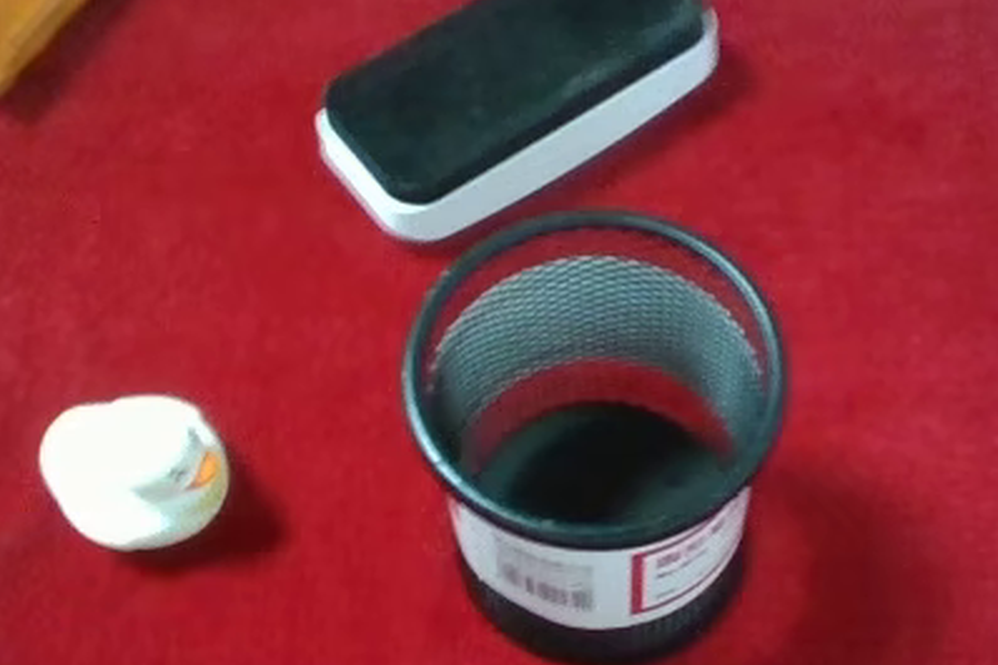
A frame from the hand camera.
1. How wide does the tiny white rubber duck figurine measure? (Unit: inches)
Around 1.9 inches across.
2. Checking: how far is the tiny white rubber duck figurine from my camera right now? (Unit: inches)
About 16.1 inches from the camera.
